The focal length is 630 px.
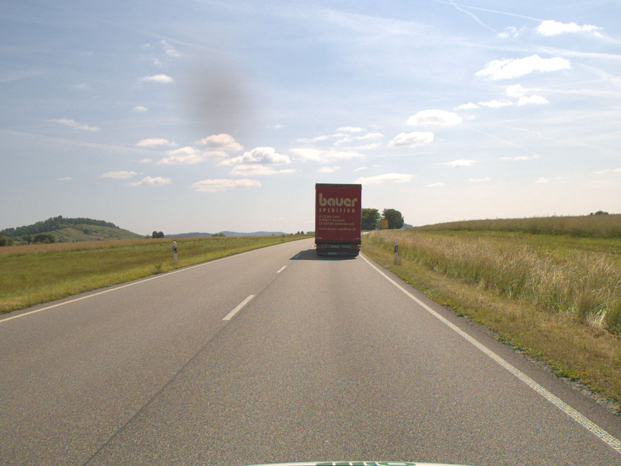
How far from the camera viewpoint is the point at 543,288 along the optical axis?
43.3ft

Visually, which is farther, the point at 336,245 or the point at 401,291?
the point at 336,245

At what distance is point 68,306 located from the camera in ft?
42.4

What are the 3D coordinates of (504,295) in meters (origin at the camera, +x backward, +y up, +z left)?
(-14.90, -1.44, -4.66)

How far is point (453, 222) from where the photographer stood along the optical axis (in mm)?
75086

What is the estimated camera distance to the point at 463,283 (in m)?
18.4

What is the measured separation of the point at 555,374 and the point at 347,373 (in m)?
2.34

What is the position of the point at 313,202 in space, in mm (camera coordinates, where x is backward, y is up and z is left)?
(-33416, 1546, -160)

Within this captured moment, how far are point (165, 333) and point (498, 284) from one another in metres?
9.92

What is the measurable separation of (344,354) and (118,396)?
293 cm

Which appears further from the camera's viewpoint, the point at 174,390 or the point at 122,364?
the point at 122,364

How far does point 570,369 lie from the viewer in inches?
269

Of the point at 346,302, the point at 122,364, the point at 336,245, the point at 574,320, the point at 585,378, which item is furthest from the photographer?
the point at 336,245

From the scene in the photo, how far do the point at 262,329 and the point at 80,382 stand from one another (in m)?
3.59

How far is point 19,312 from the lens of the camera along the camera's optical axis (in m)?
12.4

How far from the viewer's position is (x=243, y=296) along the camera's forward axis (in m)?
14.6

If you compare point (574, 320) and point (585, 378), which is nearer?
point (585, 378)

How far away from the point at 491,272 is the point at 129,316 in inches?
392

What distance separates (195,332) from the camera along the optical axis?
30.8 ft

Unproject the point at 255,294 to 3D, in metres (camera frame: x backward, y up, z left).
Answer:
(-14.92, -1.38, 1.30)

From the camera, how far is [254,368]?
6940 mm

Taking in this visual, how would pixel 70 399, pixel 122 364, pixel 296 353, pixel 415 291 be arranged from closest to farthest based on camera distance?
pixel 70 399 < pixel 122 364 < pixel 296 353 < pixel 415 291

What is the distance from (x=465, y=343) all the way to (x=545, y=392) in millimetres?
2625
